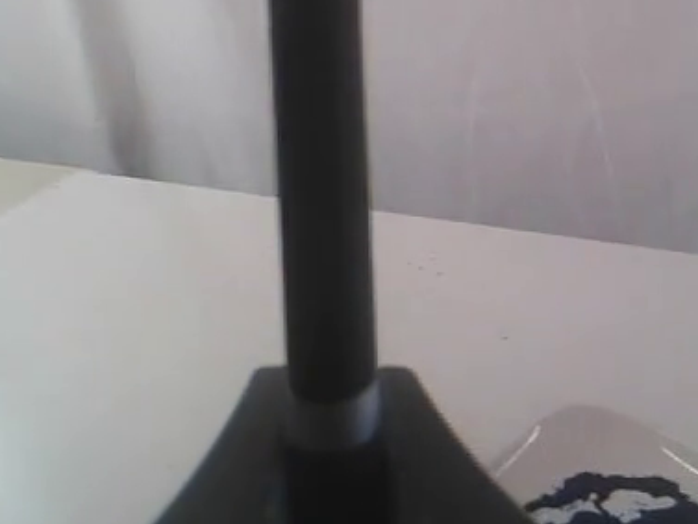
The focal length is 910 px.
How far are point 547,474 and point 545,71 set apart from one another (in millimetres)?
410

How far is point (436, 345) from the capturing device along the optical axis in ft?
2.204

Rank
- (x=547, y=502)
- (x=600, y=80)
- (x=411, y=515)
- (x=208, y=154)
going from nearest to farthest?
(x=411, y=515) → (x=547, y=502) → (x=600, y=80) → (x=208, y=154)

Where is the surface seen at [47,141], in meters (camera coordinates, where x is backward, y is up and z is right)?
(-1.573, 0.211, -0.529)

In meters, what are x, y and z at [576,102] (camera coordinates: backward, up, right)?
(-0.796, 0.139, 0.198)

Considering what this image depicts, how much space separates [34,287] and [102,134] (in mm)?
509

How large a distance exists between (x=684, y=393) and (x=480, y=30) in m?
0.402

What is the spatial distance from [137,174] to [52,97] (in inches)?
8.75

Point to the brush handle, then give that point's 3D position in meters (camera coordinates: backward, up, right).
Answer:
[323,162], at (-0.085, 0.009, -0.002)

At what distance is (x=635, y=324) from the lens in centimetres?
63.3

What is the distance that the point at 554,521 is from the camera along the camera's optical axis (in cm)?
48.9

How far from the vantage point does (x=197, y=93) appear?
1186mm

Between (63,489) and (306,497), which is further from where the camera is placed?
(63,489)

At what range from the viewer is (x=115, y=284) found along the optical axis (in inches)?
36.10

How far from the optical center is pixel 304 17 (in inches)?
3.18

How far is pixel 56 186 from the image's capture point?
50.37 inches

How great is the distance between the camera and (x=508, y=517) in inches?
3.40

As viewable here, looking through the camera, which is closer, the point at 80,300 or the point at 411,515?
the point at 411,515
